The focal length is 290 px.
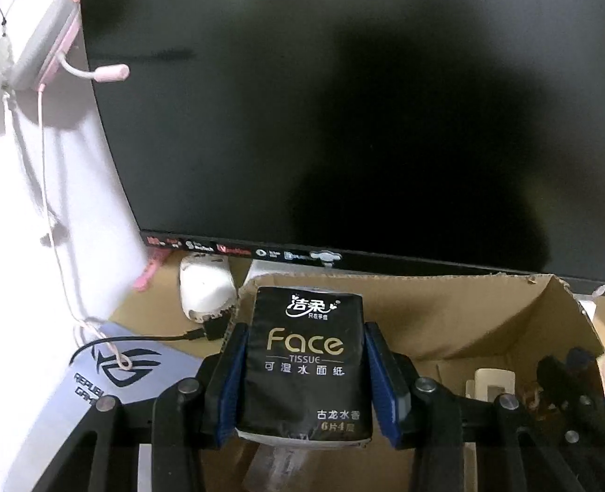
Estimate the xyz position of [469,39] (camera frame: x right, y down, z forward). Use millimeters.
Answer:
(82, -103, 98)

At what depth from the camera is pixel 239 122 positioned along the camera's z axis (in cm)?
15.8

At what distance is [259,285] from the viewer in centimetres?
17.7

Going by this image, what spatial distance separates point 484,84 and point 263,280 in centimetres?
17.2

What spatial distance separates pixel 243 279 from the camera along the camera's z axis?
33.0 cm

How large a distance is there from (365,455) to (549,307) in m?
0.183

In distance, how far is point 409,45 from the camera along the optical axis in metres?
0.110

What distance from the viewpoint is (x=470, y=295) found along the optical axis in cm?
17.5

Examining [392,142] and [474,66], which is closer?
[474,66]

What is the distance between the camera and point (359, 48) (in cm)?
11.8

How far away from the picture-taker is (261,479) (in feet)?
0.386

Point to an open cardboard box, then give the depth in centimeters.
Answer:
(544,319), 16.8 centimeters

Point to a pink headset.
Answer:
(49,38)

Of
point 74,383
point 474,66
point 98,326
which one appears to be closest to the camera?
point 474,66

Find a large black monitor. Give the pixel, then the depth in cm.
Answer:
(357, 113), 14.1 cm

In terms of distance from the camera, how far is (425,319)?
7.53 inches

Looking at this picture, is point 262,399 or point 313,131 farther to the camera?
point 313,131

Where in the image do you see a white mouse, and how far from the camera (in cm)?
(205, 291), 28.6 cm

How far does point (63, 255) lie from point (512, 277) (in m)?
0.432

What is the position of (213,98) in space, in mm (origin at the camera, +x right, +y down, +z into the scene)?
(-53, -88, 150)
